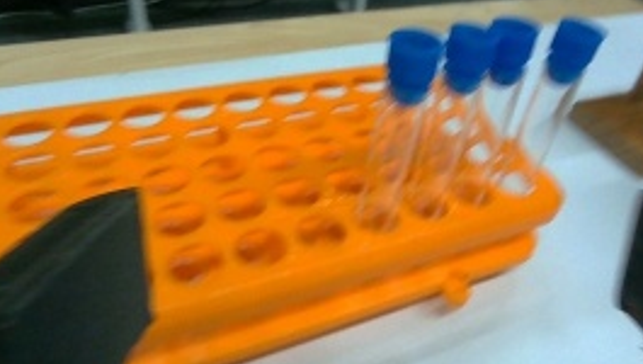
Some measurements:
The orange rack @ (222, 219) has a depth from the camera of 18.9 cm.
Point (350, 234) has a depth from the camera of 19.0 cm.
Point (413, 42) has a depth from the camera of 15.4 cm.
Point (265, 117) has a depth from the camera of 24.1 cm.
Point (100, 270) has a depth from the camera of 7.4 cm.
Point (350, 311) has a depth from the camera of 19.9 cm.
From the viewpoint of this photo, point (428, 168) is 19.7 cm away.
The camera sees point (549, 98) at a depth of 19.3 cm.
